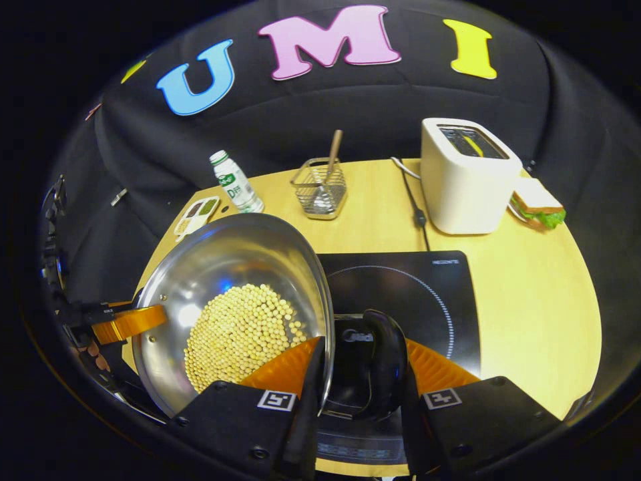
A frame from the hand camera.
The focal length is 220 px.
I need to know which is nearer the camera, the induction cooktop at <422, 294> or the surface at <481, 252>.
the induction cooktop at <422, 294>

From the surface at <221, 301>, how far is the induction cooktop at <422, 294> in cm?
about 25.8 centimetres

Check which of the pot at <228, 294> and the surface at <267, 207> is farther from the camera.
the surface at <267, 207>

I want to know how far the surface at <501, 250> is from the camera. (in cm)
about 26.8 centimetres

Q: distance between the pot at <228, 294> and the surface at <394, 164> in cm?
about 52.6 centimetres

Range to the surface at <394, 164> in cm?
about 53.1 centimetres

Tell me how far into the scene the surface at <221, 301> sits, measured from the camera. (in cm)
about 25.2 centimetres

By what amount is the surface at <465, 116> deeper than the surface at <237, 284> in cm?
about 20.1 centimetres

